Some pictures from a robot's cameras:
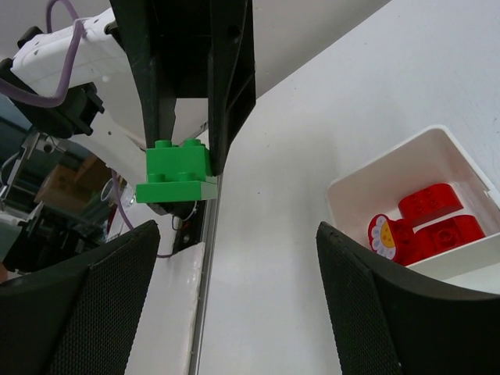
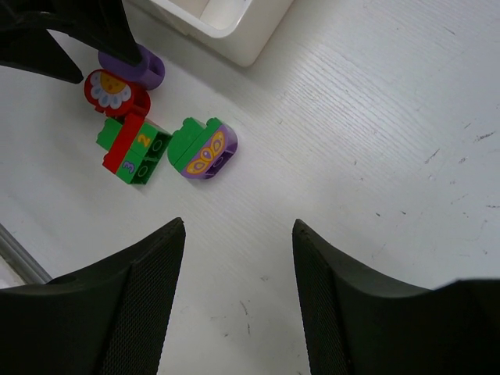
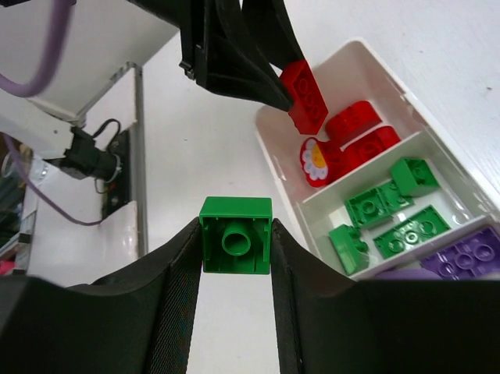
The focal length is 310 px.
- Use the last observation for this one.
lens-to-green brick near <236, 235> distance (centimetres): 14.3
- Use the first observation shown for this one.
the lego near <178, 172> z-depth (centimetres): 16.0
